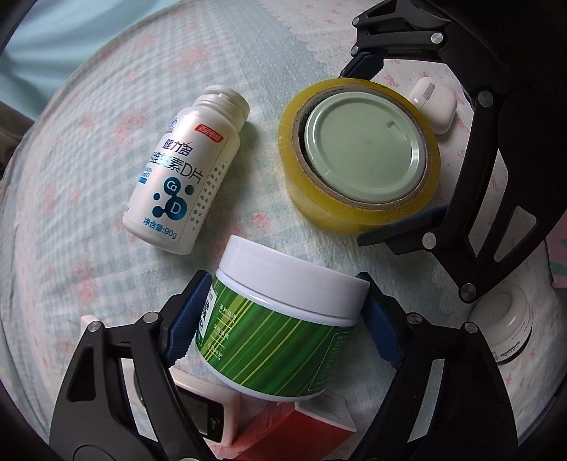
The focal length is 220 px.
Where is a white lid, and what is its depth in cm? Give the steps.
Pixel: (290, 279)
Edge pixels: (284, 303), (300, 259)
Size in pixels = √((300 − 284)² + (303 − 259)²) = 47 px
Actual size ≈ 1.5 cm
Distance from the camera = focal length × actual size ÷ size in pixels = 220 × 1.5 ÷ 47 = 7.0 cm
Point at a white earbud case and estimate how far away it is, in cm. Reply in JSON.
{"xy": [436, 103], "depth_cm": 13.0}
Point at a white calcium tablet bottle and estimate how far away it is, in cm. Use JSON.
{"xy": [181, 177], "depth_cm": 10.5}
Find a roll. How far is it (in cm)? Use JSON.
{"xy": [308, 192], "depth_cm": 10.2}
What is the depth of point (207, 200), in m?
0.121
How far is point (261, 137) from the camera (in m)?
0.149
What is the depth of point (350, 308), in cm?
7.5
